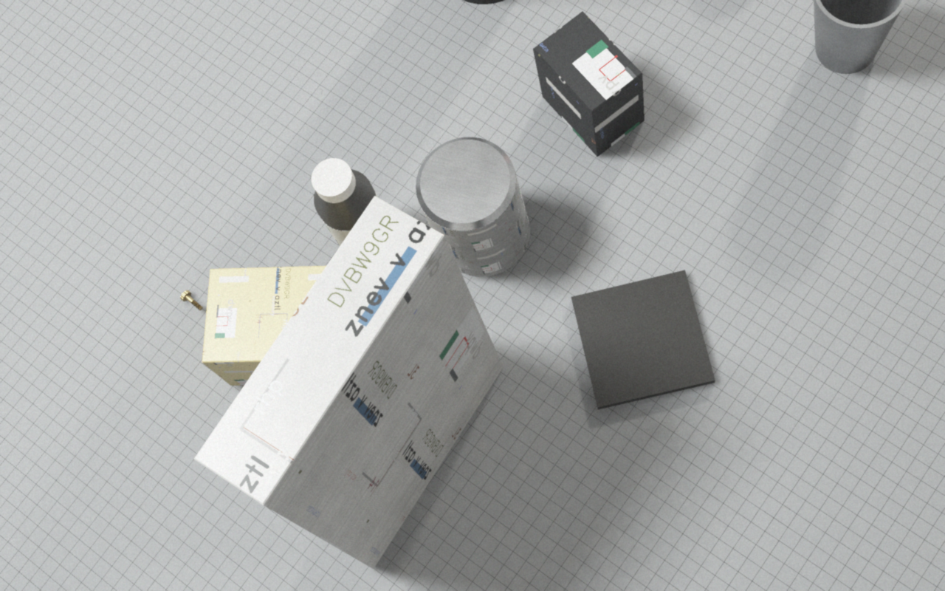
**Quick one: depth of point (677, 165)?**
1066 millimetres

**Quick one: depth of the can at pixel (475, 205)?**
960 millimetres

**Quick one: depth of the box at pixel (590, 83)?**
1007 millimetres

